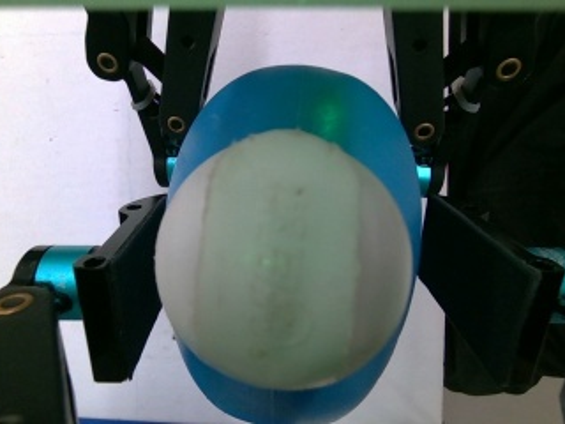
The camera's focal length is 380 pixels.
As for pixel (124,386) and pixel (546,292), the farther away is pixel (124,386).
The straight-line distance between pixel (497,136) and pixel (124,386) is 0.43 m.
A string stretched from pixel (491,168) to pixel (135,179) would measure 0.34 m.
The depth of pixel (366,60) is 0.36 m.
